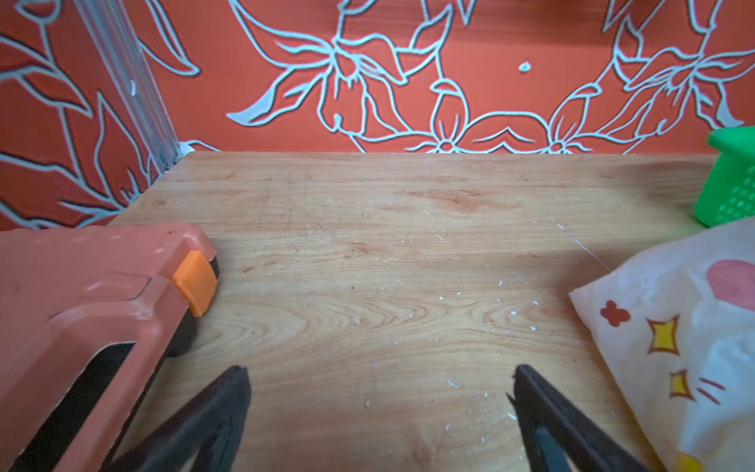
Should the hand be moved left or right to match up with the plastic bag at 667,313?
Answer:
right
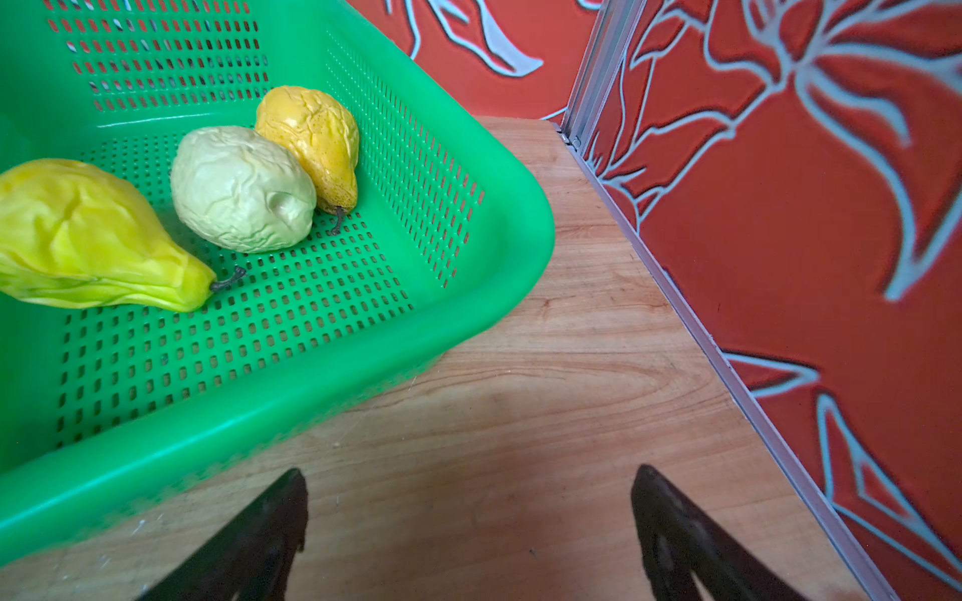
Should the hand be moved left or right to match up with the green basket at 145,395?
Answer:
left
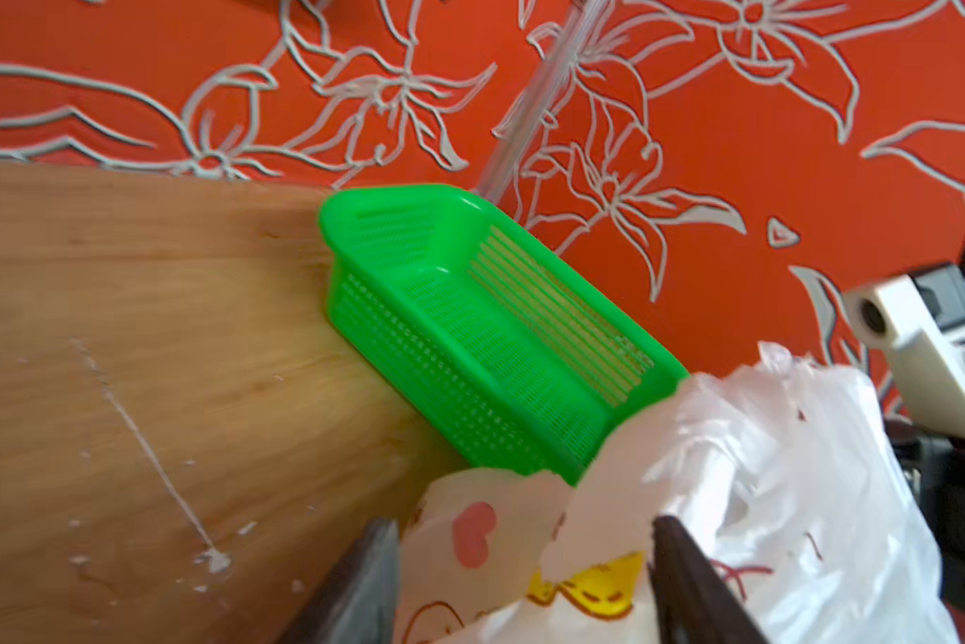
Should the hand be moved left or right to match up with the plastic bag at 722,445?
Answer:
right
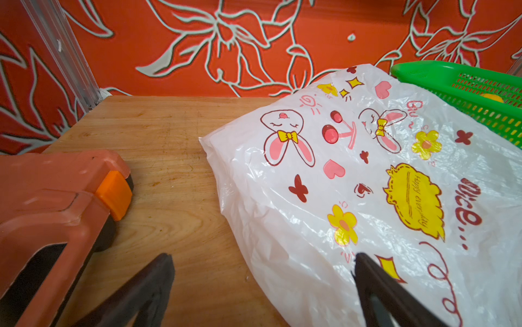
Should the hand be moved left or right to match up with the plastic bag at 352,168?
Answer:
right
